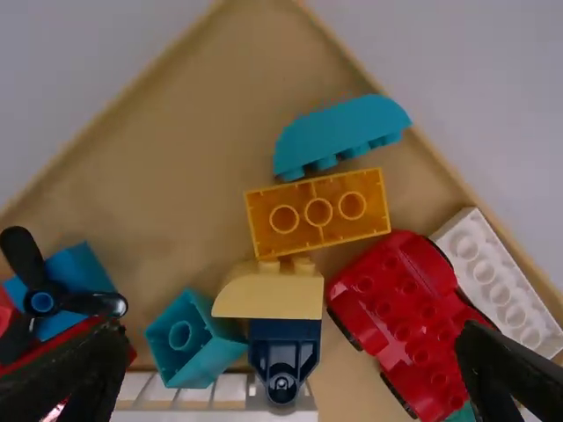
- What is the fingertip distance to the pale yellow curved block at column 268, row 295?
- 5.9 cm
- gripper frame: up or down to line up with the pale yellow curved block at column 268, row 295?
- down
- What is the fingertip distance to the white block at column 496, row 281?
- 14.0 cm
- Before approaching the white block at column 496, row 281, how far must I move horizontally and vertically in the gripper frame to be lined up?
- 11.0 cm right, then 3.9 cm down
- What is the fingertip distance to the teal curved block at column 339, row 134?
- 9.2 cm
